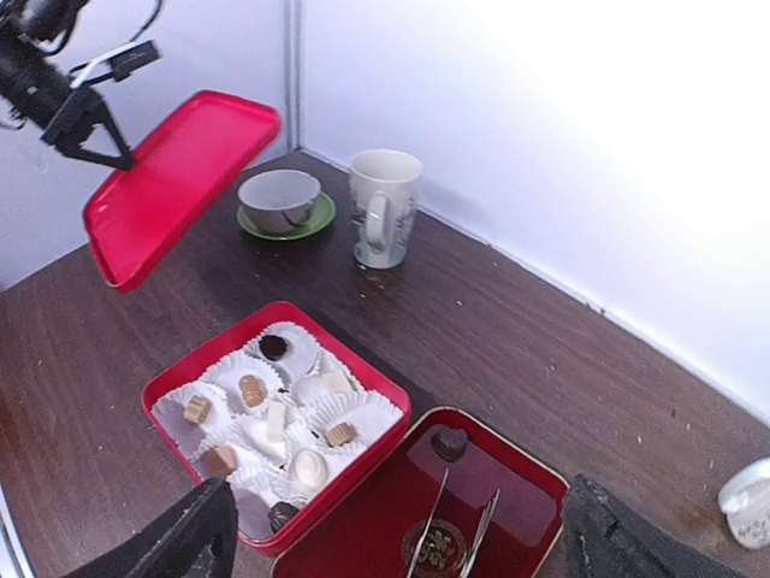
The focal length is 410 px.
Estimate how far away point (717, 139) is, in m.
0.345
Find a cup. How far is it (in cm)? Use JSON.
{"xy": [375, 211], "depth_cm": 44.6}
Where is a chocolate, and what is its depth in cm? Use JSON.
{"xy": [450, 442], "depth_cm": 35.6}
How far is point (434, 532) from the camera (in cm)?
30.4
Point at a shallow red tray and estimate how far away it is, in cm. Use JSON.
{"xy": [142, 210], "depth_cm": 31.1}
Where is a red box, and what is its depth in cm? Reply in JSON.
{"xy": [365, 520], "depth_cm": 30.9}
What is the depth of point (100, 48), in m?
0.442
